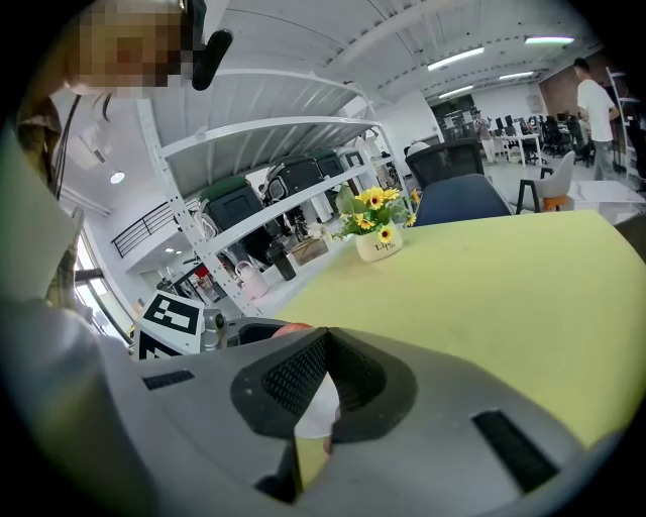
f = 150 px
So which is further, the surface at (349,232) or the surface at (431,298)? surface at (349,232)
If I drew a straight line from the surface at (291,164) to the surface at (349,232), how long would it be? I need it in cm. 64.3
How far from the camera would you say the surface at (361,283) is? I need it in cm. 34.2
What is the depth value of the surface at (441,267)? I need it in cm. 26.0
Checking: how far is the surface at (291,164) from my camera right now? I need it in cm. 78.2
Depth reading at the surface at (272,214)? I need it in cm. 63.4
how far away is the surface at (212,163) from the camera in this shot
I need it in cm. 65.8
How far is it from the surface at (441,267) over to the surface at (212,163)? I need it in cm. 109.5
